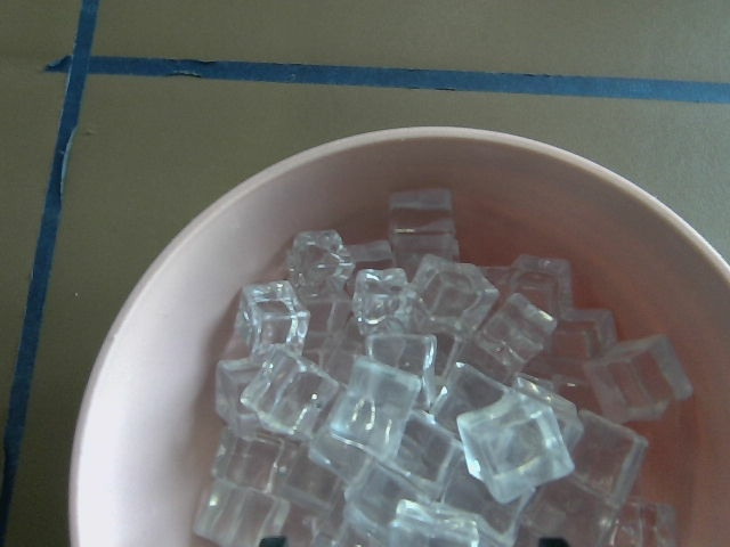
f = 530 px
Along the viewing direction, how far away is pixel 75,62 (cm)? Looks like 27.7 centimeters.
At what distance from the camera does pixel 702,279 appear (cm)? Depth: 14.9 centimeters.
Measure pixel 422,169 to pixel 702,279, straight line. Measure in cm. Straight line: 8.8 centimeters.
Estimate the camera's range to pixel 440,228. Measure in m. I'd estimate 0.191 meters.
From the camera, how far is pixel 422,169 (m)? About 0.172 meters.
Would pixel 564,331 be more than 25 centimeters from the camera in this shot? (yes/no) No
